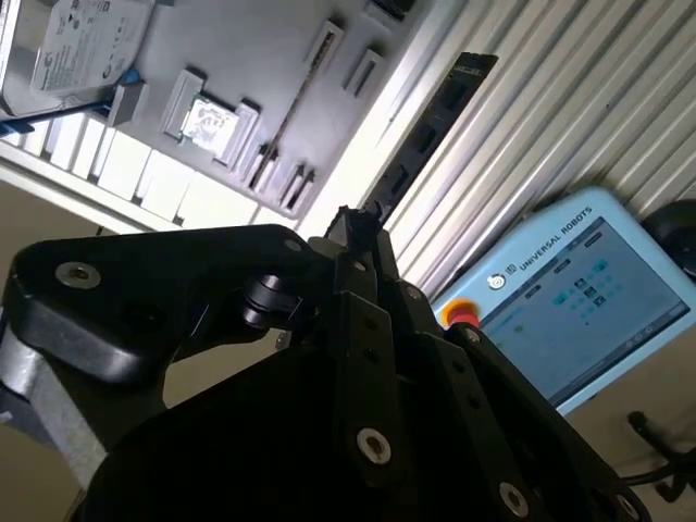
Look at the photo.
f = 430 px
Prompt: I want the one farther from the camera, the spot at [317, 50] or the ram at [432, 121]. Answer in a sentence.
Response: Of the spot at [317, 50] and the ram at [432, 121], the one with the larger depth is the spot at [317, 50].

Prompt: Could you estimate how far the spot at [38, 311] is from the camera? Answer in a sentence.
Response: The camera is separated from the spot at [38, 311] by 64 mm.

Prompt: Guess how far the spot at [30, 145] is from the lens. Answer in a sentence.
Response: The spot at [30, 145] has a depth from the camera of 361 mm.

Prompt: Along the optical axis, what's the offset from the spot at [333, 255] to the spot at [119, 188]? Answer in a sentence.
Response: From the viewpoint, the spot at [119, 188] is farther than the spot at [333, 255] by approximately 254 mm.

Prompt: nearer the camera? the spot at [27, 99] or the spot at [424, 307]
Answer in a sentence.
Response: Between the spot at [27, 99] and the spot at [424, 307], the one more in the foreground is the spot at [424, 307].

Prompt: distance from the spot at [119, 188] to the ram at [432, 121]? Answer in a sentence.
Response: A straight line from the spot at [119, 188] to the ram at [432, 121] would be 331 mm long.

